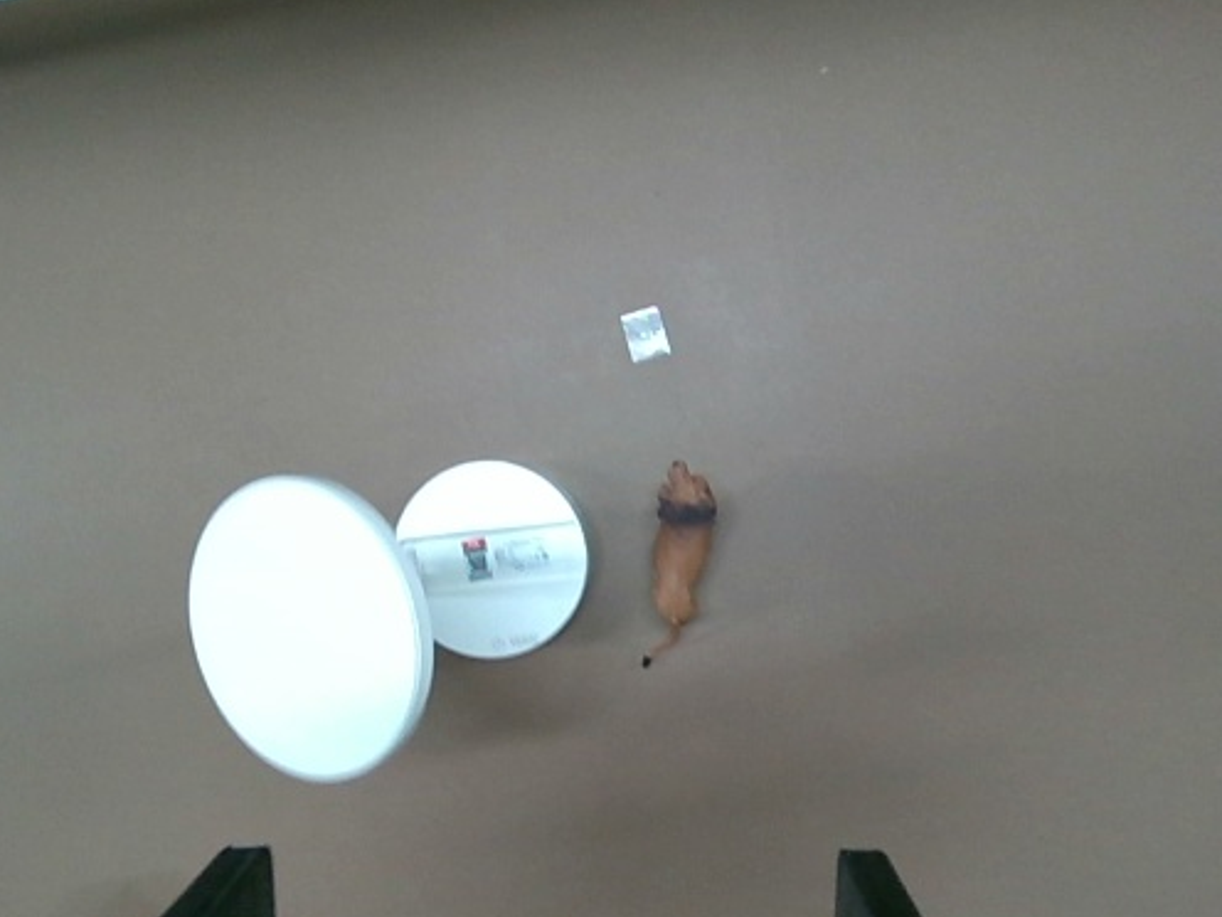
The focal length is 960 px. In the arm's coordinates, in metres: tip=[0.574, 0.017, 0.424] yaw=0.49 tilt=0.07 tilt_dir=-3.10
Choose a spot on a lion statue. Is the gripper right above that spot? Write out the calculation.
Lion statue: at (686, 555)
Going straight down, the gripper lands at: (649, 575)
Error right in the picture ≈ 0.021 m
Error up in the picture ≈ 0.015 m
Picture right, in the arm's axes = (cos(yaw), sin(yaw)) = (cos(0.49), sin(0.49)) = (0.882, 0.471)
Picture up, in the arm's axes = (-sin(yaw), cos(yaw)) = (-0.471, 0.882)
Move = error right × picture right + error up × picture up = 0.021 × (0.882, 0.471) + 0.015 × (-0.471, 0.882) = (0.011, 0.023) m
New position = tip + move = (0.574, 0.017) + (0.011, 0.023) = (0.585, 0.040) m
Distance to move = √(0.011² + 0.023²) = 0.025 m
Lined up (within 0.02 m)? 0.025 ≥ 0.02, so no
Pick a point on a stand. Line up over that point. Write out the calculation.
Stand: at (496, 555)
Going straight down, the gripper lands at: (649, 575)
Error right in the picture ≈ -0.092 m
Error up in the picture ≈ 0.014 m
Picture right, in the arm's axes = (cos(yaw), sin(yaw)) = (cos(0.49), sin(0.49)) = (0.882, 0.471)
Picture up, in the arm's axes = (-sin(yaw), cos(yaw)) = (-0.471, 0.882)
Move = error right × picture right + error up × picture up = -0.092 × (0.882, 0.471) + 0.014 × (-0.471, 0.882) = (-0.088, -0.031) m
New position = tip + move = (0.574, 0.017) + (-0.088, -0.031) = (0.486, -0.014) m
Distance to move = √((-0.088)² + (-0.031)²) = 0.093 m
Lined up before the move (within 0.02 m)? 0.093 ≥ 0.02, so no
